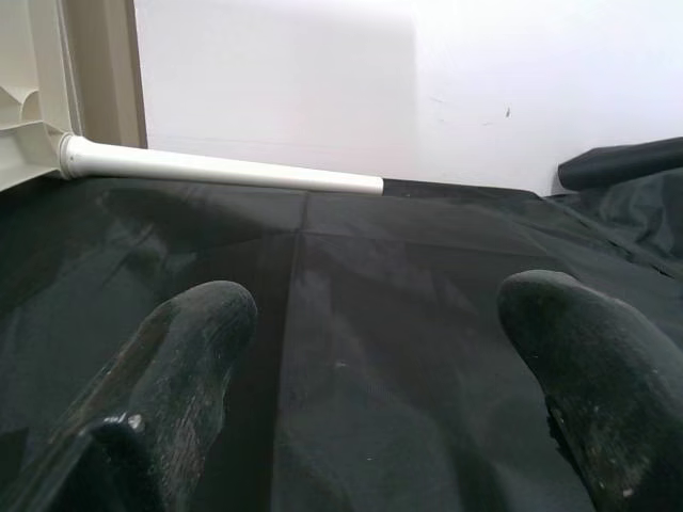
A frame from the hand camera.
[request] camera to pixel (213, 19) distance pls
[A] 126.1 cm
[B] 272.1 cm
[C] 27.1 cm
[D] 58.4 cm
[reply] D
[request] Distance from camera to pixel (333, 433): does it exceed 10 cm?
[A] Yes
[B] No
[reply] A
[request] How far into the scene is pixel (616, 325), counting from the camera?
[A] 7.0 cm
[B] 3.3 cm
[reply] A
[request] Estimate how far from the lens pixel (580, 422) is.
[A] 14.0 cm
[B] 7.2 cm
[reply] B
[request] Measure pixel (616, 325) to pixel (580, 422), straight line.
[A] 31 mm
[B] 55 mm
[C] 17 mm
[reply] C
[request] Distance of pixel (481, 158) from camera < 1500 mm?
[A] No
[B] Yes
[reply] B
